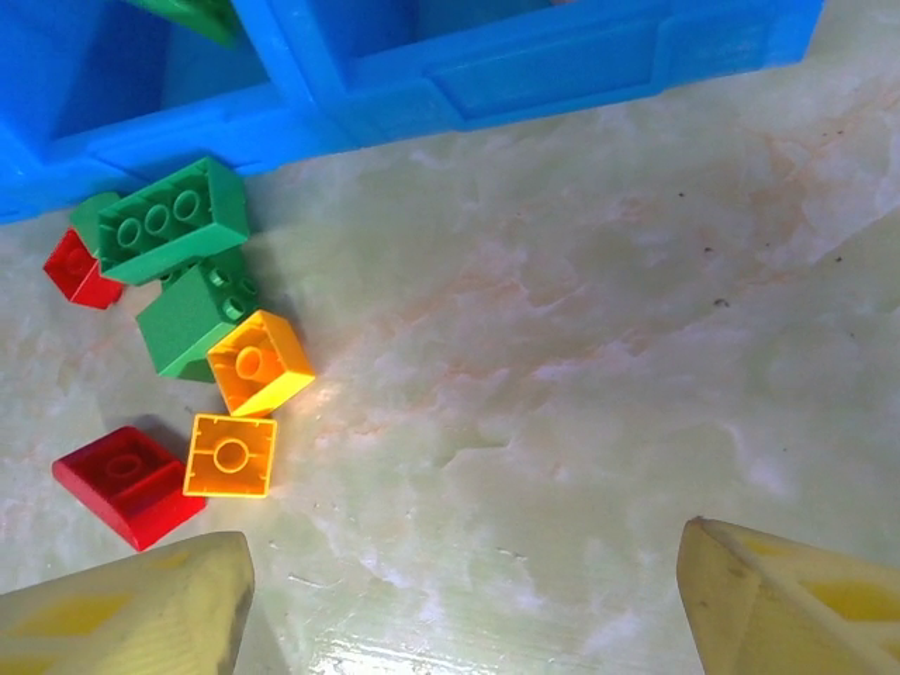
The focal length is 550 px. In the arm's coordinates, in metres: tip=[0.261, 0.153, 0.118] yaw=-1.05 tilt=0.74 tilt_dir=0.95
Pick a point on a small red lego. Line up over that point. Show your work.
Small red lego: at (123, 474)
Spot straight below the gripper: (575, 505)
Offset right in the picture ≈ -0.190 m
Offset up in the picture ≈ 0.014 m
Picture right, in the arm's axes = (cos(yaw), sin(yaw)) = (cos(-1.05), sin(-1.05)) = (0.498, -0.867)
Picture up, in the arm's axes = (-sin(yaw), cos(yaw)) = (0.867, 0.498)
Move = offset right · picture right + offset up · picture up = -0.190 · (0.498, -0.867) + 0.014 · (0.867, 0.498) = (-0.082, 0.172) m
New position = tip + move = (0.261, 0.153) + (-0.082, 0.172) = (0.179, 0.325) m
Length of the move = √((-0.082)² + 0.172²) = 0.191 m
Lined up to begin with (within 0.02 m)? 0.191 ≥ 0.02, so no
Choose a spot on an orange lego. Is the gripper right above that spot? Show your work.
Orange lego: at (260, 364)
Spot straight below the gripper: (575, 505)
Offset right in the picture ≈ -0.118 m
Offset up in the picture ≈ 0.056 m
Picture right, in the arm's axes = (cos(yaw), sin(yaw)) = (cos(-1.05), sin(-1.05)) = (0.498, -0.867)
Picture up, in the arm's axes = (-sin(yaw), cos(yaw)) = (0.867, 0.498)
Move = offset right · picture right + offset up · picture up = -0.118 · (0.498, -0.867) + 0.056 · (0.867, 0.498) = (-0.010, 0.130) m
New position = tip + move = (0.261, 0.153) + (-0.010, 0.130) = (0.251, 0.283) m
Length of the move = √((-0.010)² + 0.130²) = 0.130 m
Lined up (within 0.02 m)? 0.130 ≥ 0.02, so no
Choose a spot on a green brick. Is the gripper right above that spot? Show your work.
Green brick: at (186, 218)
Spot straight below the gripper: (575, 505)
Offset right in the picture ≈ -0.139 m
Offset up in the picture ≈ 0.115 m
Picture right, in the arm's axes = (cos(yaw), sin(yaw)) = (cos(-1.05), sin(-1.05)) = (0.498, -0.867)
Picture up, in the arm's axes = (-sin(yaw), cos(yaw)) = (0.867, 0.498)
Move = offset right · picture right + offset up · picture up = -0.139 · (0.498, -0.867) + 0.115 · (0.867, 0.498) = (0.030, 0.178) m
New position = tip + move = (0.261, 0.153) + (0.030, 0.178) = (0.291, 0.331) m
Length of the move = √(0.030² + 0.178²) = 0.181 m
Lined up (within 0.02 m)? 0.181 ≥ 0.02, so no
